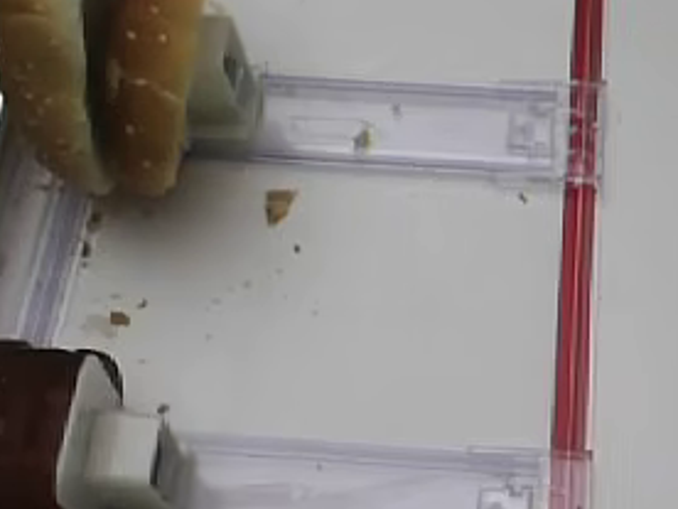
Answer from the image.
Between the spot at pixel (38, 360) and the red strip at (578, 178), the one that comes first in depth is the spot at pixel (38, 360).
